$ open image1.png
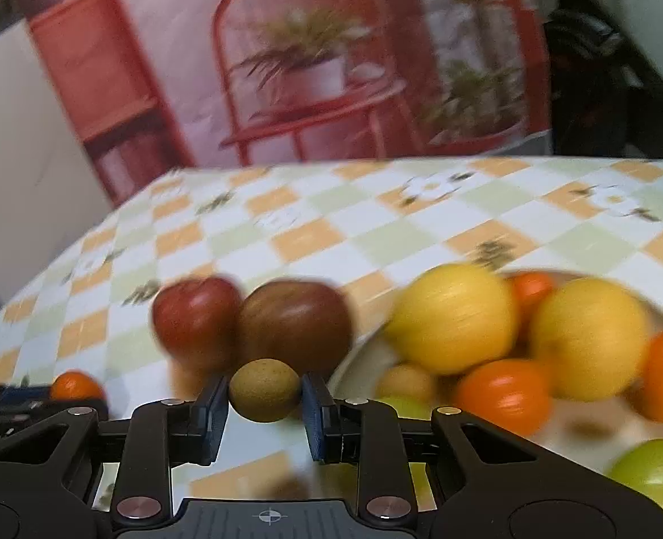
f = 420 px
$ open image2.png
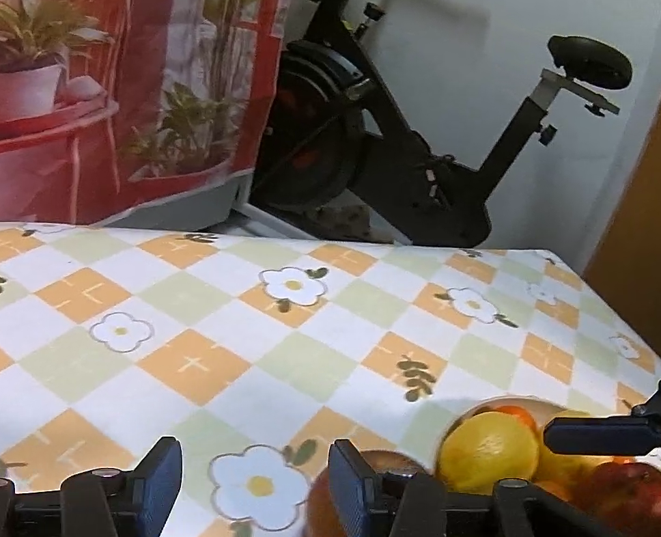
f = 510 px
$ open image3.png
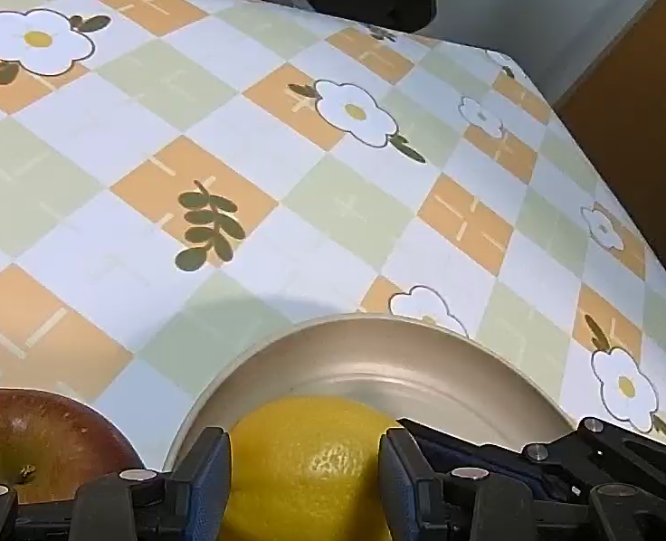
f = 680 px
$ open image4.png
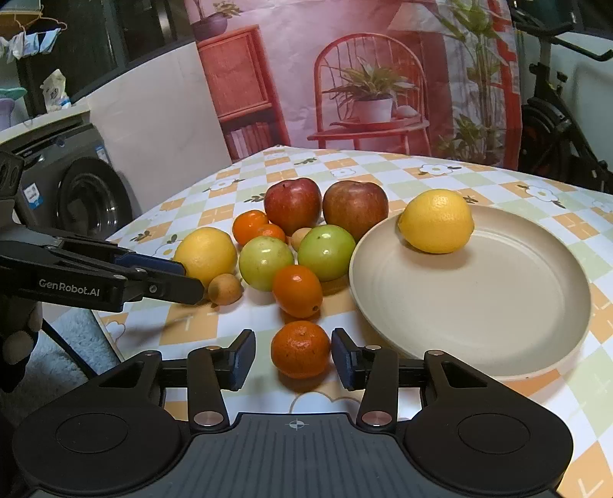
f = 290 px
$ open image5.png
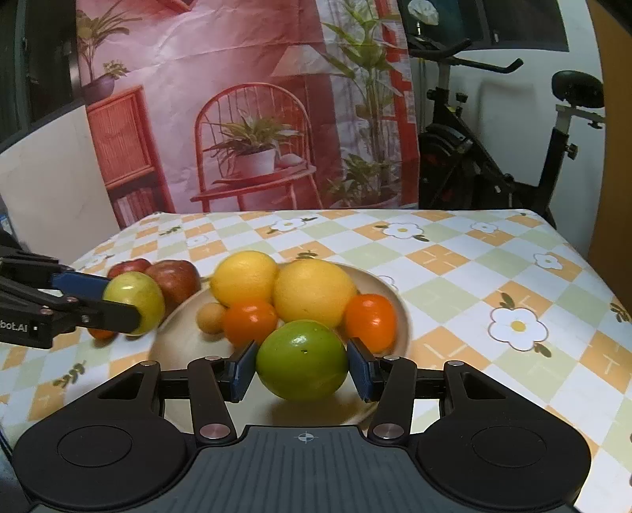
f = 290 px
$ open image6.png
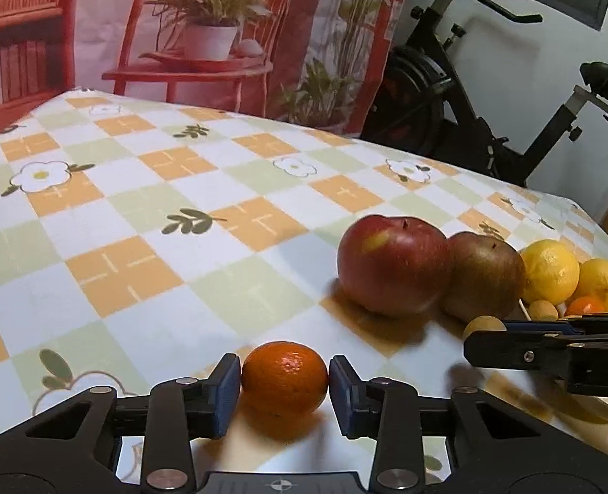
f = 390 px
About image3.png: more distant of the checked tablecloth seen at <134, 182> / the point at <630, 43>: the point at <630, 43>
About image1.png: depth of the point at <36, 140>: 0.947 m
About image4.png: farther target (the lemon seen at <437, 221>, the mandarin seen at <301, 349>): the lemon
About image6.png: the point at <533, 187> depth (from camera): 1.377 m
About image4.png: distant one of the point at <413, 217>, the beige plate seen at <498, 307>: the point at <413, 217>
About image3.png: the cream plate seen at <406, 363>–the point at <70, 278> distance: 0.130 m
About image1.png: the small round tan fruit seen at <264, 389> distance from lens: 0.129 m
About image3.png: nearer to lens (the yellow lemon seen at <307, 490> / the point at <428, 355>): the yellow lemon seen at <307, 490>
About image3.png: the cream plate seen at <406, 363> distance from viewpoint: 0.261 m
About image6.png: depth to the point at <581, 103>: 0.935 m
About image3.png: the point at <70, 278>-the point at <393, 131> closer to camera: the point at <70, 278>
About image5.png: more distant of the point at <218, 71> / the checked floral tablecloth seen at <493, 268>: the point at <218, 71>
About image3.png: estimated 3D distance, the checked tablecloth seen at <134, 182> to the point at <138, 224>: 0.023 m
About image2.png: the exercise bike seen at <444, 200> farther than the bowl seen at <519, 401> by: 0.974 m
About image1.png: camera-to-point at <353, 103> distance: 0.937 m
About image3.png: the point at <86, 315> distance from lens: 0.224 m
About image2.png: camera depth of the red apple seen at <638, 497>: 0.207 m
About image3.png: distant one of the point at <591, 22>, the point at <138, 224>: the point at <591, 22>
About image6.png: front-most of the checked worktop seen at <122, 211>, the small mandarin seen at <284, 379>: the small mandarin
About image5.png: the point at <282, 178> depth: 1.024 m
